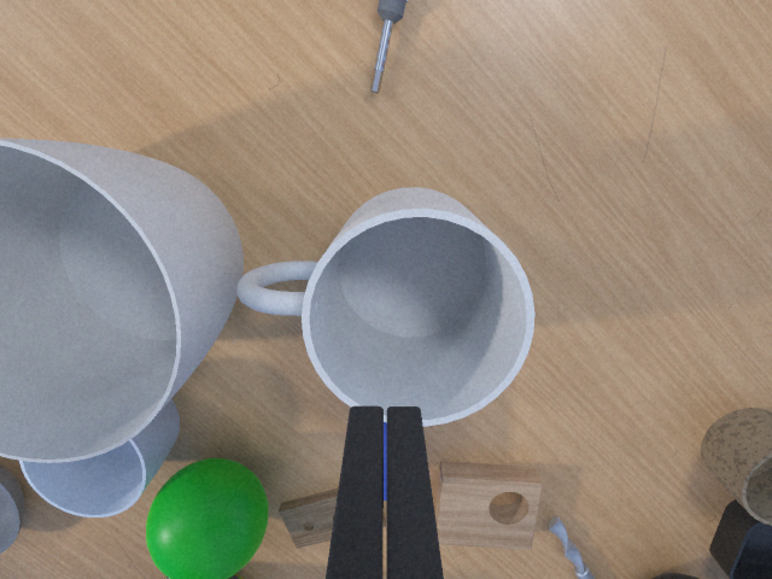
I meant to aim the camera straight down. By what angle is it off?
17°.
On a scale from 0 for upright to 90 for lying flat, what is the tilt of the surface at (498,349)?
0°.
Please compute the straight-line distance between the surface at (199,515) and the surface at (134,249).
15.0cm.
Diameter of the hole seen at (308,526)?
0.7cm.
